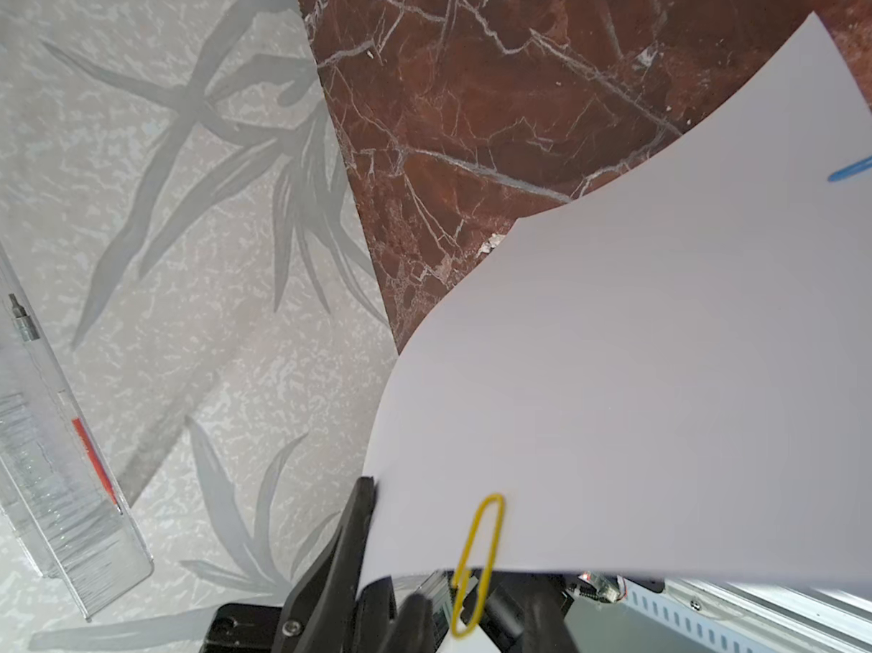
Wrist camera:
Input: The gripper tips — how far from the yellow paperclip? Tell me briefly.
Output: 3.2 cm from the fingertips.
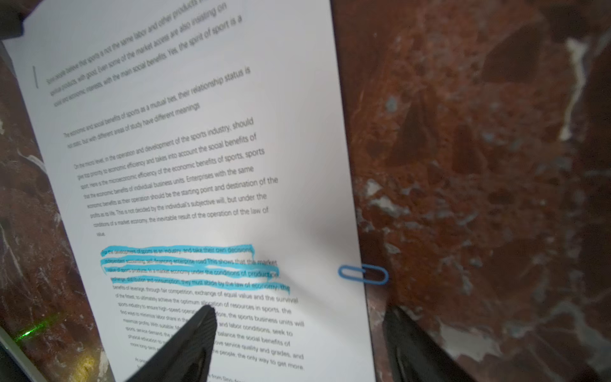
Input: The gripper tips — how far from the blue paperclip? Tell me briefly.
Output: 3.6 cm from the fingertips.
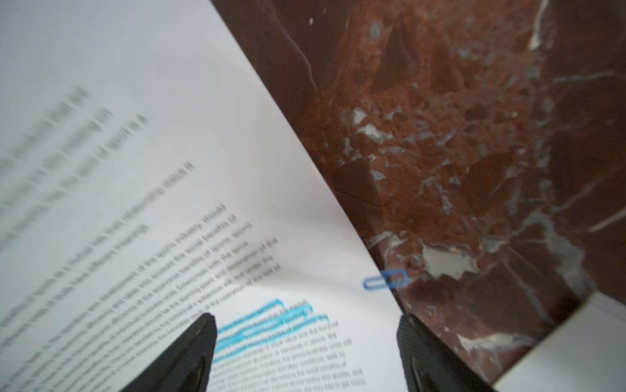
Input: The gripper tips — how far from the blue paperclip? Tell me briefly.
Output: 4.6 cm from the fingertips.
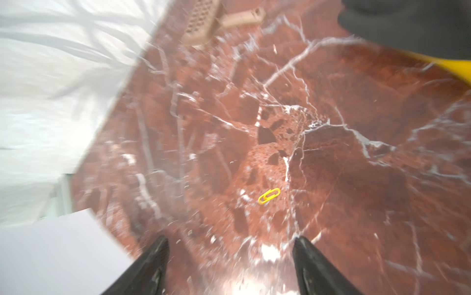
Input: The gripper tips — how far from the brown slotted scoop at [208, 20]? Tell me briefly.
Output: 35.6 cm from the fingertips.
